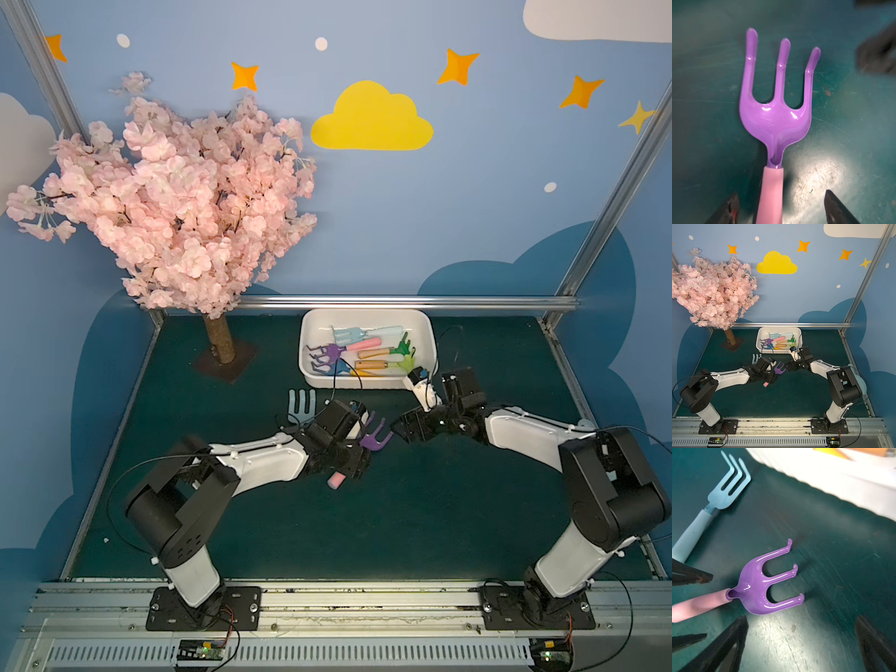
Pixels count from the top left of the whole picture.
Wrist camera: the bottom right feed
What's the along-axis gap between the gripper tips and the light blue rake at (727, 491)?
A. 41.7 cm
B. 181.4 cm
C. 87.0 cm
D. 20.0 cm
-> D
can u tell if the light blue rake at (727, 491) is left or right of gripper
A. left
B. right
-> A
